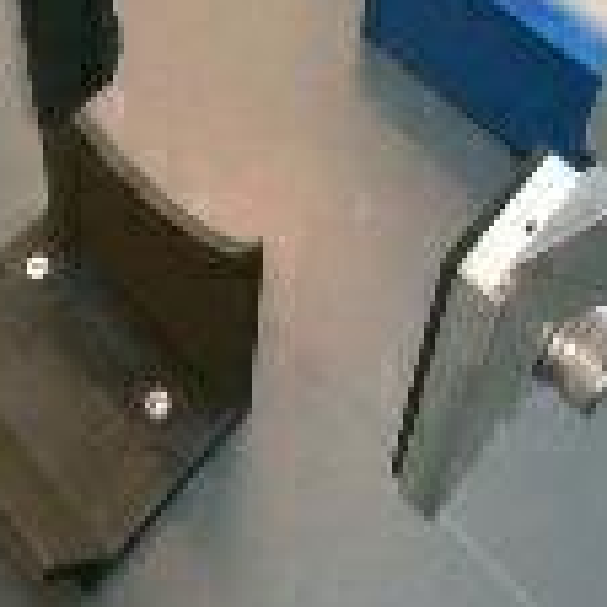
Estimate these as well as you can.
Give the depth of the dark fixture seen at (61, 378) relative to the camera.
Answer: roughly 33 cm
Point (136, 507) further away than the blue board seen at (480, 45)? Answer yes or no.
Answer: no
Depth of point (265, 136) from the viewer?
Answer: roughly 42 cm
which one closer to camera, point (201, 126) or point (470, 577)?
Answer: point (470, 577)
What's the z-distance of point (405, 529) from the camera?
Answer: roughly 32 cm
Depth estimate for point (228, 416), please.
Answer: roughly 33 cm
